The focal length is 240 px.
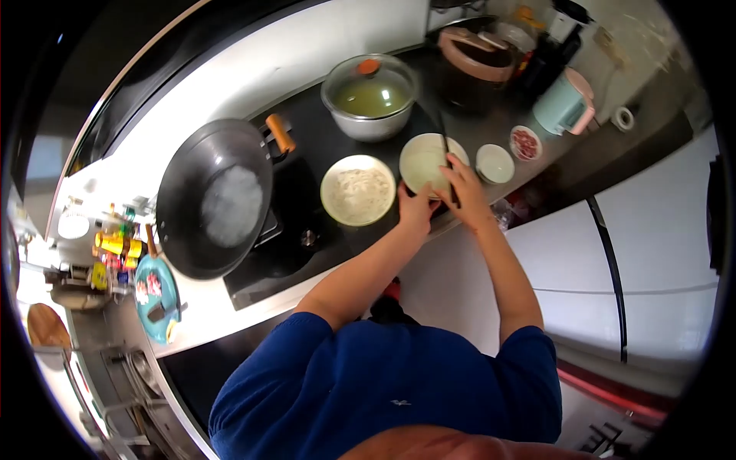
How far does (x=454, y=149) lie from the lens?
1.565 feet

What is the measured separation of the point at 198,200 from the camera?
520 millimetres

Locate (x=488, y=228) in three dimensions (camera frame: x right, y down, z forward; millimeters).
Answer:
(230, 23, 400)

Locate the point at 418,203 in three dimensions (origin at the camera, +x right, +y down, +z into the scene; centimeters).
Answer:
(10.1, -2.4, 44.5)

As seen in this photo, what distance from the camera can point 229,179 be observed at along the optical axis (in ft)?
1.832

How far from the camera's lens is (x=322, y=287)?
1.184 feet

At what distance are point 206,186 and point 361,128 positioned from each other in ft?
1.505

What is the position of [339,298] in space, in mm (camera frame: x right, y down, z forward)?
(-42, 129, 350)

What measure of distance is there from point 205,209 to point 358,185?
43.1 cm

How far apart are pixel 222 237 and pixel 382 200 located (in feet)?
1.369

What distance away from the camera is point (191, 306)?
0.596m

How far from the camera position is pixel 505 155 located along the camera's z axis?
0.544 metres

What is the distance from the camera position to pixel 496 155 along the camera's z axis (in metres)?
0.550

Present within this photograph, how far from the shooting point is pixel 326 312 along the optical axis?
1.110 feet

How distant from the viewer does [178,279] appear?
60.4cm
